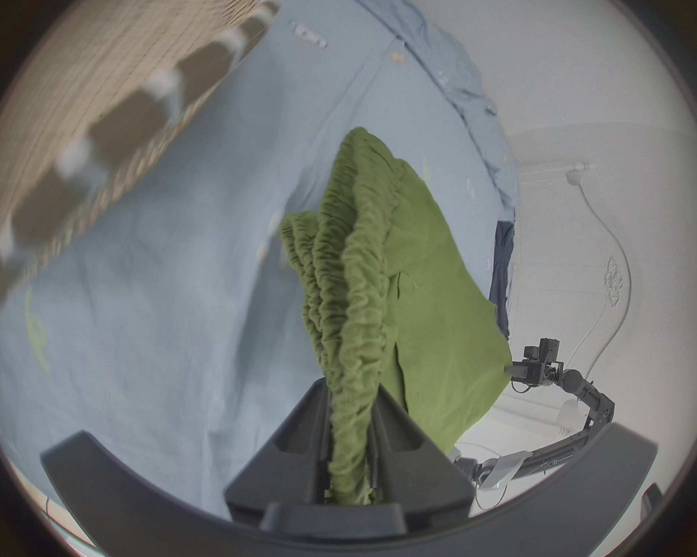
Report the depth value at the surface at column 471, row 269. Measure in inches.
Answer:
14.4 inches
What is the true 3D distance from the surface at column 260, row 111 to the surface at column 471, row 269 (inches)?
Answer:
16.9 inches
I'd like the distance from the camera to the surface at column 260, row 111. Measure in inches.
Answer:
4.1 inches
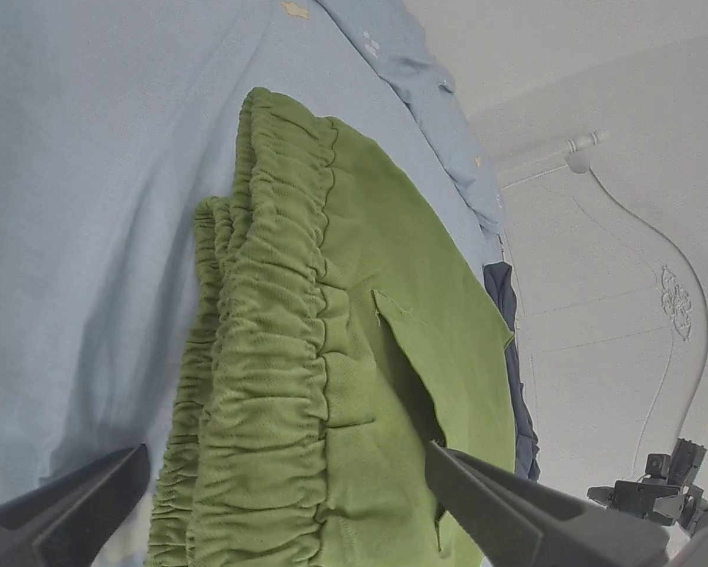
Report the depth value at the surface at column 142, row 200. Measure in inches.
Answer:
3.1 inches
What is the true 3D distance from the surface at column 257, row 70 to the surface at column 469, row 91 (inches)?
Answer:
67.6 inches
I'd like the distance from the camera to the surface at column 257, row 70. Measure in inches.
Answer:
6.1 inches
